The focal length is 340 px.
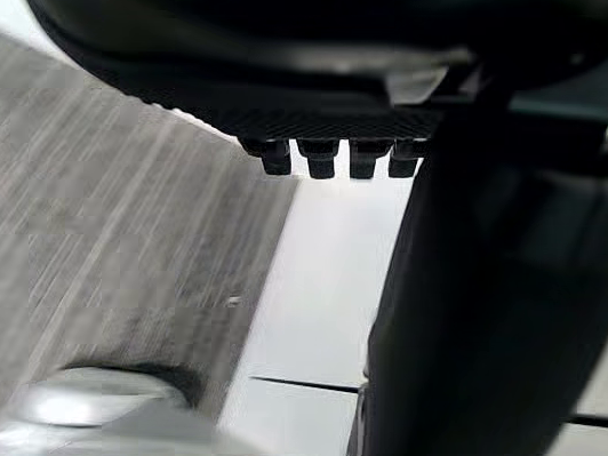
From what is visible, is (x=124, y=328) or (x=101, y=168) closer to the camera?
(x=124, y=328)

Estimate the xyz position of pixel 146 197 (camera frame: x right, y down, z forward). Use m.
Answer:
(-0.274, -0.054, 0.631)

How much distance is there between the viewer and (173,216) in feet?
2.089

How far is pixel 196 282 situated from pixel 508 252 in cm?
61.9

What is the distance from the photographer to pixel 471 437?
0.054 m

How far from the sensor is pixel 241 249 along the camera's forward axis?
66.3 cm

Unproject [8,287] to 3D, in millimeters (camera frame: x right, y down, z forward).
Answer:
(-419, 85, 523)

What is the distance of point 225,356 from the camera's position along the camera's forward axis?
0.597 metres

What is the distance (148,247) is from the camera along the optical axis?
0.605 m

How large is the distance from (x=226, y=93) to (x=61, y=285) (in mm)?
611

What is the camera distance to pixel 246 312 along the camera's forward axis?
24.83 inches

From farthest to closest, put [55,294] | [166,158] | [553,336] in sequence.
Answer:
[166,158] → [55,294] → [553,336]

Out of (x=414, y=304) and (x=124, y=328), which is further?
(x=124, y=328)

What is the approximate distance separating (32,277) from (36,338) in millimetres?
89

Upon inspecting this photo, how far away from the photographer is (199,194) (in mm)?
666

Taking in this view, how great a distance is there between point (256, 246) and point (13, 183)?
0.384 m

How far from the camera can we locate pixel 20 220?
55.4cm

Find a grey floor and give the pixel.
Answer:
(93, 229)
